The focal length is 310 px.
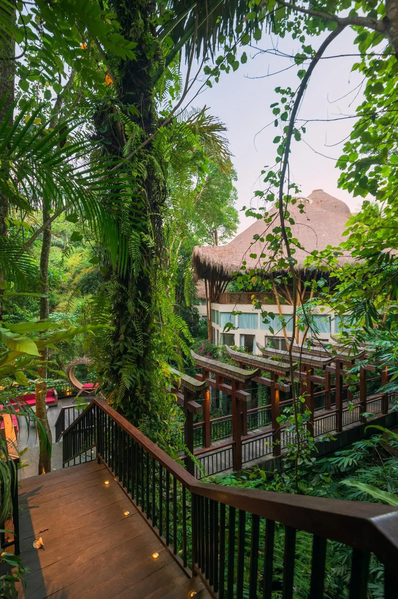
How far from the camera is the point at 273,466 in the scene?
6277 mm

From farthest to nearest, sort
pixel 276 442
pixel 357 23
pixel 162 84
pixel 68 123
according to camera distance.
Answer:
pixel 276 442
pixel 162 84
pixel 68 123
pixel 357 23

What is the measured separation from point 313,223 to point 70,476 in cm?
1101

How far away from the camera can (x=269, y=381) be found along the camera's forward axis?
5938mm

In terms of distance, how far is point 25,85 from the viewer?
212 cm

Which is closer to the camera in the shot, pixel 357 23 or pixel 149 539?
pixel 357 23

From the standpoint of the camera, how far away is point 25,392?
165 centimetres

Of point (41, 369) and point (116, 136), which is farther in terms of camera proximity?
point (41, 369)

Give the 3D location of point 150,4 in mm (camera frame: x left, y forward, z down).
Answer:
(381, 2417, -2310)

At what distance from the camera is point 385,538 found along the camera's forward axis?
0.49 meters

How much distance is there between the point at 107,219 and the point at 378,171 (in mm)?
1724

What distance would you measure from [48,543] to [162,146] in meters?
2.79

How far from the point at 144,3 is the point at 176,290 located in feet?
26.6

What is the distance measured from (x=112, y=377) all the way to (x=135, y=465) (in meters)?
0.67

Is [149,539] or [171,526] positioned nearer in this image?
[149,539]

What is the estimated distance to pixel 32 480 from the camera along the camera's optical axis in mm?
2701

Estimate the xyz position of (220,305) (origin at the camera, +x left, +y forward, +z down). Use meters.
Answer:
(-0.85, 12.23, 0.22)

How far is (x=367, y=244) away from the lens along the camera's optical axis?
2.21 meters

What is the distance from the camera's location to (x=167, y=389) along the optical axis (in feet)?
9.21

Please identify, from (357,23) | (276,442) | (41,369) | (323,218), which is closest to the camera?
(357,23)

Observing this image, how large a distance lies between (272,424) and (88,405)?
4347 mm

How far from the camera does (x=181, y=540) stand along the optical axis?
7.69 ft

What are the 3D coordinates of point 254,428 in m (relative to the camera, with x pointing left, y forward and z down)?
(-1.30, 7.44, 3.01)
